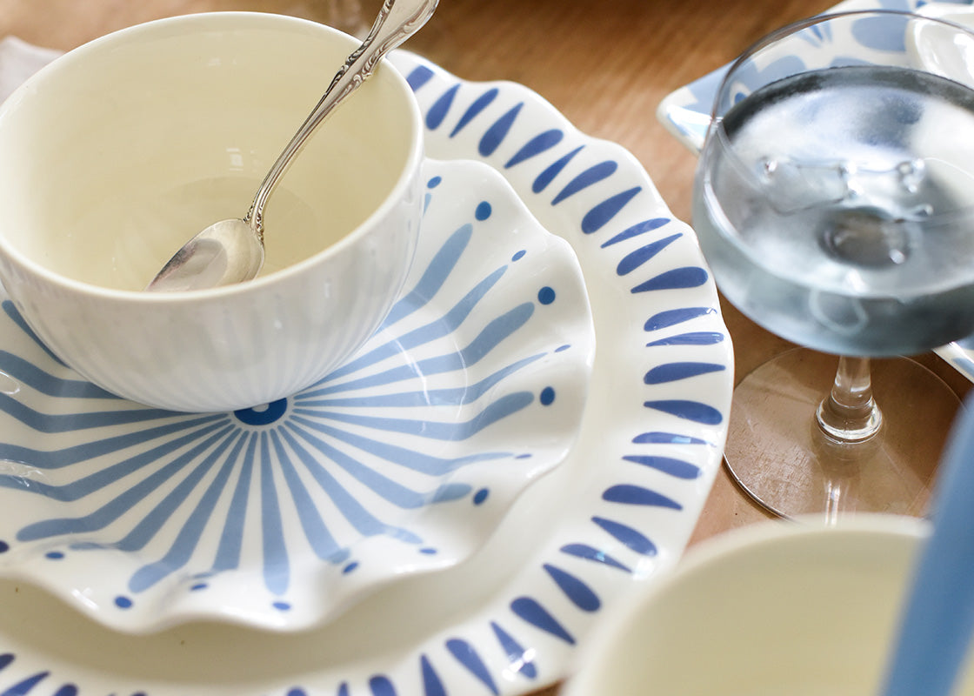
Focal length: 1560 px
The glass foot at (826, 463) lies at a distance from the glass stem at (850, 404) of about 0.021 meters.
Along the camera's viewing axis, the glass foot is 0.503 meters out.
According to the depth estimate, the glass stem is 0.503 meters from the camera.
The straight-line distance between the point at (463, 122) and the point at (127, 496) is 0.187 meters.
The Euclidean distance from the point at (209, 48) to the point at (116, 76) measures 0.032 meters.
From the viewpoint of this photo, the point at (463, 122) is 0.561 meters away.
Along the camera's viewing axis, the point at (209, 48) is 0.520 meters out.
